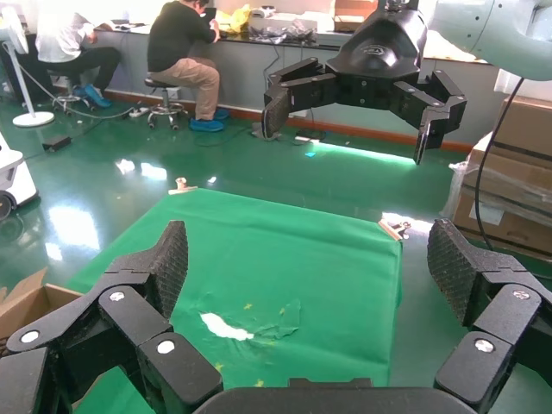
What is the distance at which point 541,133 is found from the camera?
163.3 cm

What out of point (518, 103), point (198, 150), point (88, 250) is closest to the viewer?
point (518, 103)

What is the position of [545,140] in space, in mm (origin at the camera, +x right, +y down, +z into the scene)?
(1205, -299, 1636)

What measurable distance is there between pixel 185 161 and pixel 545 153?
94.48 inches

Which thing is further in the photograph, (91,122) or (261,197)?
(91,122)

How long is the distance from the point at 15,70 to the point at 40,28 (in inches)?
19.36

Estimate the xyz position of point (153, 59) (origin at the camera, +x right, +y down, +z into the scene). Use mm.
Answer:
(-1020, -1239, 3172)

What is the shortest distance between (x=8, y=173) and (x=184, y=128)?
159.6 centimetres

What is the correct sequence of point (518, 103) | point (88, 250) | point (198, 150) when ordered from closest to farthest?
point (518, 103)
point (88, 250)
point (198, 150)

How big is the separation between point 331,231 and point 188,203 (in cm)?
35.3

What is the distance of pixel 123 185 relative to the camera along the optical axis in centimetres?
273.8

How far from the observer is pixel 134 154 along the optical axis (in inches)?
124.30

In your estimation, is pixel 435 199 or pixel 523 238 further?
pixel 435 199

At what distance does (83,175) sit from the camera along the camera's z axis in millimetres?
2855

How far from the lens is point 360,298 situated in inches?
26.85

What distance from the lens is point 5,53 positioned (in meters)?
3.762

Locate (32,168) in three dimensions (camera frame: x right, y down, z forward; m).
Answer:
(-1.875, -0.295, 2.922)

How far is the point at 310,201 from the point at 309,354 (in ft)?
6.540

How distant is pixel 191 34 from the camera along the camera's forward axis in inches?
125.87

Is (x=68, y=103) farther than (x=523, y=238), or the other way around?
(x=68, y=103)

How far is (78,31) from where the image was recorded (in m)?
3.700

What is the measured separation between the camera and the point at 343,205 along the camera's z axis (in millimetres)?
2505

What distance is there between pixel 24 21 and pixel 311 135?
2989mm
